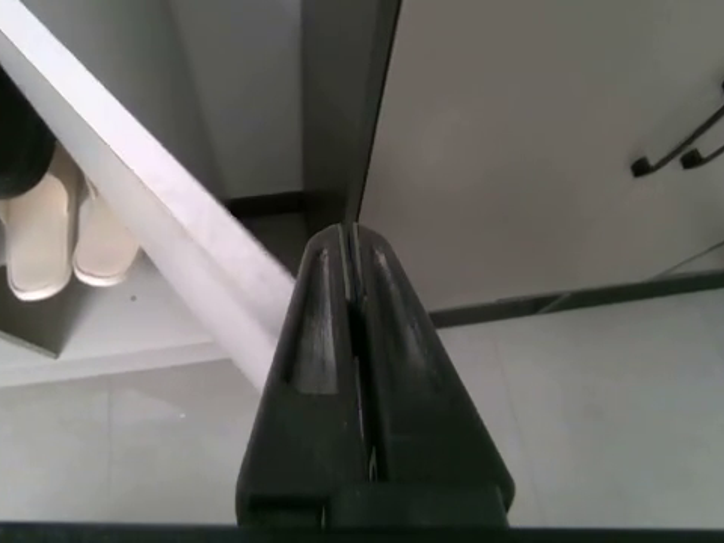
what is distance between the point at column 625, row 27 and the point at column 632, row 82
(A) 2.6 inches
(B) 3.9 inches
=> A
What's the depth to the point at column 136, row 359?
(A) 35.4 inches
(B) 20.5 inches
(C) 60.9 inches
=> A
how far away is the point at column 162, row 430 from the point at column 272, row 214
(A) 9.5 inches
(B) 18.7 inches
=> B
what depth is the point at column 632, row 82 at
(A) 21.8 inches
(B) 9.3 inches
(C) 6.0 inches
(D) 14.2 inches
=> D
Tell me the distance from the viewpoint to the point at column 162, row 430.
(A) 13.5 inches
(B) 35.2 inches
(C) 21.8 inches
=> B
Depth of the point at column 79, row 453 from the viewer?
(A) 282.7 inches
(B) 69.0 inches
(C) 139.7 inches
(D) 34.1 inches
=> D
What's the distance to the point at column 272, row 214 from the camera position?
(A) 40.5 inches
(B) 116.0 inches
(C) 68.5 inches
=> A
